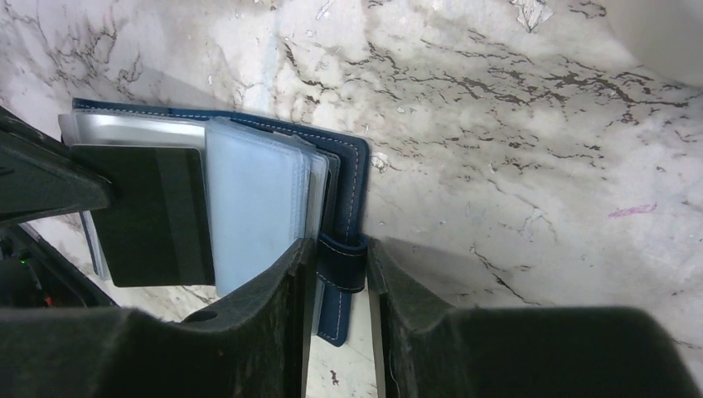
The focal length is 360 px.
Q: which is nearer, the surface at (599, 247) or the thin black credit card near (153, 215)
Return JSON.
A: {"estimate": "surface at (599, 247)"}
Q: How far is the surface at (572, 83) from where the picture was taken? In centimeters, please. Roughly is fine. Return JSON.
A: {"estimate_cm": 10}
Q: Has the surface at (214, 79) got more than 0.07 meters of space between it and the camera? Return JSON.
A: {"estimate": true}
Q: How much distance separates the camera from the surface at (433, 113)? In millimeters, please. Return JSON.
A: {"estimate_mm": 126}
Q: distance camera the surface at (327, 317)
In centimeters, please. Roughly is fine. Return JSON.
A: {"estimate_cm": 18}
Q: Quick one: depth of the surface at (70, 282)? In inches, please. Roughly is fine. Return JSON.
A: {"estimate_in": 13}
